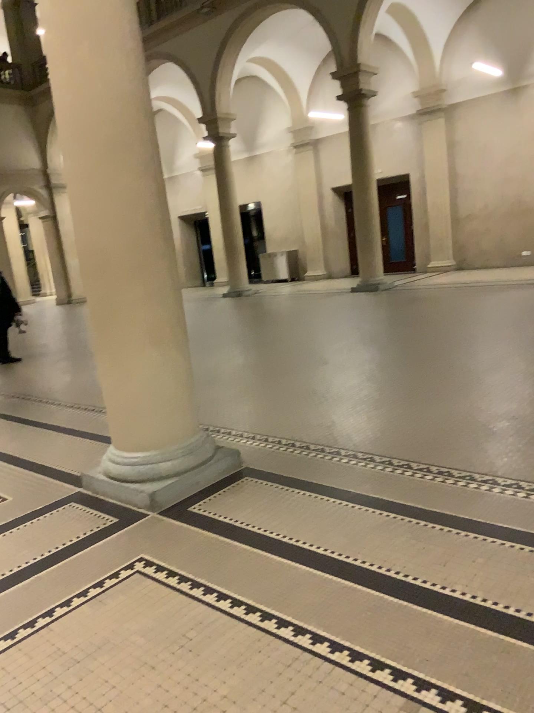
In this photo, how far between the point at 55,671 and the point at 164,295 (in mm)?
1925

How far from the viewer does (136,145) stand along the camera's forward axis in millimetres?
3195

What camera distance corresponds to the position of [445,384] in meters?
4.95

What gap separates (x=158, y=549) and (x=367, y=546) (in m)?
0.98

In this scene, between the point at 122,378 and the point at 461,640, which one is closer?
the point at 461,640

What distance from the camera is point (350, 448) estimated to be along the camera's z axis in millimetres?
3854

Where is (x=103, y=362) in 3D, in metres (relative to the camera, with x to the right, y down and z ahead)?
(-0.93, 0.08, 3.37)

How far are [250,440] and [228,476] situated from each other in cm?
62

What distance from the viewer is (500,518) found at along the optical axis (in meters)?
2.74

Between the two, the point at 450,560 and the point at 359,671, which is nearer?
the point at 359,671

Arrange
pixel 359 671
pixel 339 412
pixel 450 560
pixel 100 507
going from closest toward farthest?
1. pixel 359 671
2. pixel 450 560
3. pixel 100 507
4. pixel 339 412

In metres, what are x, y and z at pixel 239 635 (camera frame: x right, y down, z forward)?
(-0.10, 1.03, 2.14)

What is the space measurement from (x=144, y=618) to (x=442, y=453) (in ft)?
6.75

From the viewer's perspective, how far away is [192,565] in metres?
2.65

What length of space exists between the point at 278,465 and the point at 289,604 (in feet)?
4.86

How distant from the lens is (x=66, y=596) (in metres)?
2.51

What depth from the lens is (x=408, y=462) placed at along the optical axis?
11.6ft

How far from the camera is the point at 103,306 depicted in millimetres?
3299

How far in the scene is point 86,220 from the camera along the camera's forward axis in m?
3.23

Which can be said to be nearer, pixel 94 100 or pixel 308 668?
pixel 308 668

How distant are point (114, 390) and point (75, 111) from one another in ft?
4.99

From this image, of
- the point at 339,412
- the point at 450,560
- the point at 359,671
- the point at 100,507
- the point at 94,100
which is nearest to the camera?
the point at 359,671

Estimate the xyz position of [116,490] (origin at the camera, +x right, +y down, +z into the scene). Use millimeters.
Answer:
(-876, 831, 3484)
